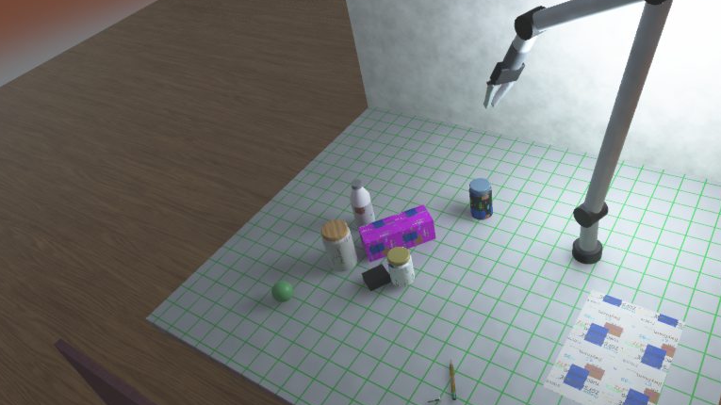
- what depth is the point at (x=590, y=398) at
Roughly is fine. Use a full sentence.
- Along the camera's viewing axis, the point at (x=590, y=398) is 121 centimetres out.
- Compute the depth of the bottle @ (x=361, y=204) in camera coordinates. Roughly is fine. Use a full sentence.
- The bottle @ (x=361, y=204) is at a depth of 164 centimetres.
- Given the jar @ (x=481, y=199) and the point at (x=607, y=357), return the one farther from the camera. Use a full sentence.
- Depth comparison of the jar @ (x=481, y=199) and the point at (x=607, y=357): the farther is the jar @ (x=481, y=199).
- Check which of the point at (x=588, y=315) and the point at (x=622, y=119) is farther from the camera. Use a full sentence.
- Between the point at (x=588, y=315) and the point at (x=622, y=119), the one lying at greater depth is the point at (x=588, y=315).
